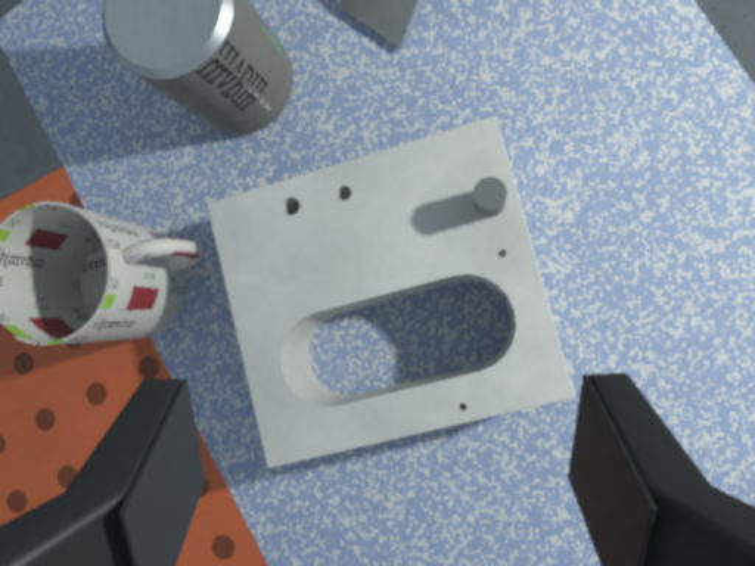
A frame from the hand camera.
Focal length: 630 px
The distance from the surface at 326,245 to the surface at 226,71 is 109 millimeters.
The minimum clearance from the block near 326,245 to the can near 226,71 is 54 millimeters.
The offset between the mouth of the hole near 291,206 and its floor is 17 millimeters.
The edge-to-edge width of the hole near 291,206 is 11 millimeters.
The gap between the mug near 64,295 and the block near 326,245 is 17 millimeters.
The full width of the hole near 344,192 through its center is 8 millimeters.
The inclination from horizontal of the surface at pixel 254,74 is 90°.
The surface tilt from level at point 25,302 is 89°.
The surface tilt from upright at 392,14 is 44°.
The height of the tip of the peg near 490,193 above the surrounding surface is 25 millimeters.
